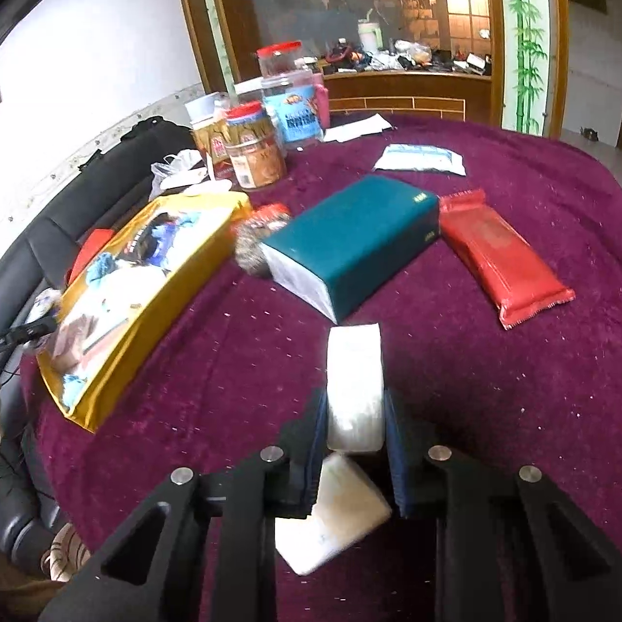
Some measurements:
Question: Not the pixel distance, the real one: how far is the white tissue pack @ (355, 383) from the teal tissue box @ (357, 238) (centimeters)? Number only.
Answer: 13.3

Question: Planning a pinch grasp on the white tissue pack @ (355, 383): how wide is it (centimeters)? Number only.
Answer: 2.3

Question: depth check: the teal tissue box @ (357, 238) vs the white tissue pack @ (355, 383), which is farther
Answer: teal tissue box

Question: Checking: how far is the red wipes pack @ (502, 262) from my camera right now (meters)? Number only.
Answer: 0.229

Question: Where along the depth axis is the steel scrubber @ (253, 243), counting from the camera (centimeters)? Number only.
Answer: 25.5

